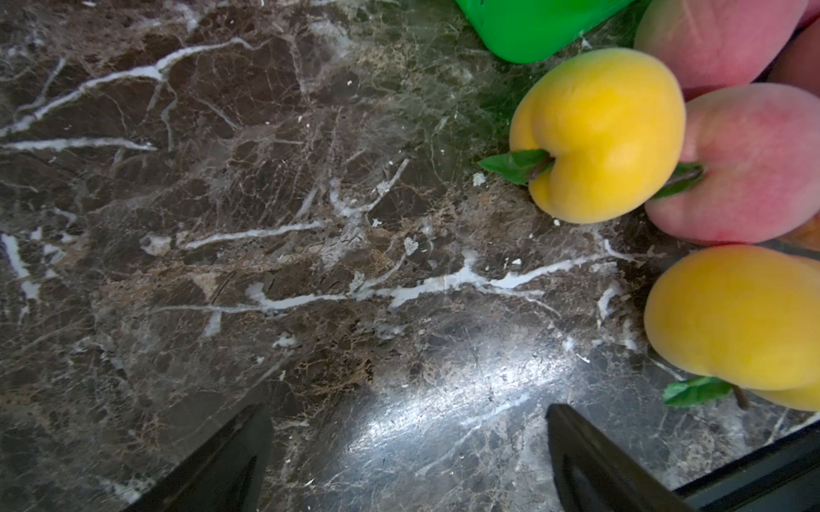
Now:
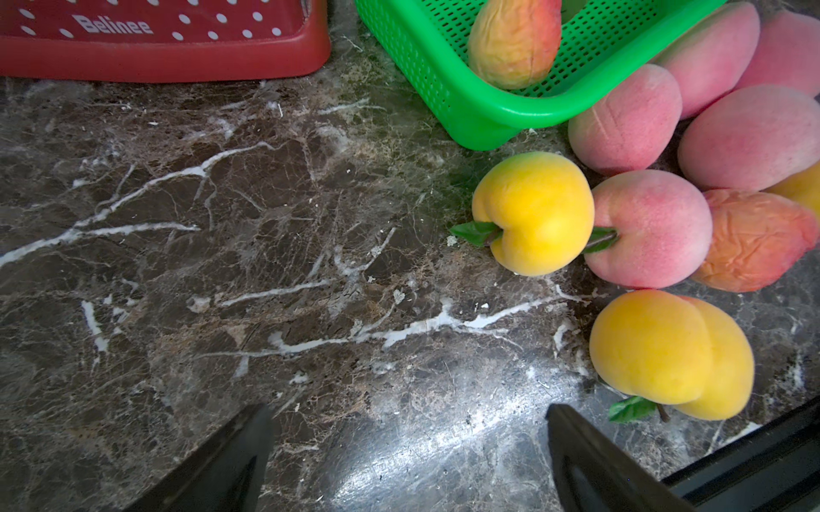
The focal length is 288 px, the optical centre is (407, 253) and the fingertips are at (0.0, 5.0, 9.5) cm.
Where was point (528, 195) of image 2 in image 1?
[604, 101]
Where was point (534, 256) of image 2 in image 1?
[601, 191]
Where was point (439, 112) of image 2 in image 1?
[470, 7]
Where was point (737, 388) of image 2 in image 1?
out of view
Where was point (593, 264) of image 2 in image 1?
[659, 213]
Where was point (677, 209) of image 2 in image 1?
[809, 131]
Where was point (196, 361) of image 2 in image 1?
[154, 315]
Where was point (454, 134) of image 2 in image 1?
[489, 37]
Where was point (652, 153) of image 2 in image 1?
[756, 66]
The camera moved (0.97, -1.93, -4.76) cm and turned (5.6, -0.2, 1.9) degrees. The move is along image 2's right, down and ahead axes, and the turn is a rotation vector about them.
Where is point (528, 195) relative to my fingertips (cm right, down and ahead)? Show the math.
Match in image 1: (604, 101)
Lens distortion: small
With the camera's turn undone = (604, 101) rotated by (-5.6, 0.2, -1.9) degrees = (592, 129)
Shift in y = 129 − 195 = -66 px
Pixels from centre = 129 − 253 = -124 px
Depth = (focal length × move down − pixels from centre × move ahead) / shift = (288 × (-1.93) − (-124) × (-4.76)) / (-66) = (-555.84 − 590.24) / (-66) = -1146.08 / (-66) = 17.4 cm
Right of the camera ≈ 7.3 cm
Down from the camera ≈ -3.3 cm
From the fingertips = (right, down, depth) − fingertips = (7.3, -3.3, 17.4) − (0.0, 5.0, 9.5) = (7.3, -8.3, 7.9) cm
Is that point where the fingertips would close? no
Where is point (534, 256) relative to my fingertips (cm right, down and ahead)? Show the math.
Match in image 1: (601, 191)
Lens distortion: small
With the camera's turn undone = (601, 191) rotated by (-5.6, 0.2, -1.9) degrees = (597, 214)
Shift in x = 597 − 534 = 63 px
Pixels from centre = 597 − 407 = 190 px
Depth = (focal length × move right − pixels from centre × move ahead) / shift = (288 × 0.97 − 190 × (-4.76)) / 63 = (279.36 − (-904.4)) / 63 = 1183.76 / 63 = 18.8 cm
Right of the camera = (x − centre x) × depth / focal length = (534 − 407) × 18.8 / 288 = 8.3 cm
Down from the camera = (y − centre y) × depth / focal length = (256 − 253) × 18.8 / 288 = 0.2 cm
From the fingertips = (right, down, depth) − fingertips = (8.3, 0.2, 18.8) − (0.0, 5.0, 9.5) = (8.3, -4.8, 9.3) cm
Is that point where the fingertips would close? no
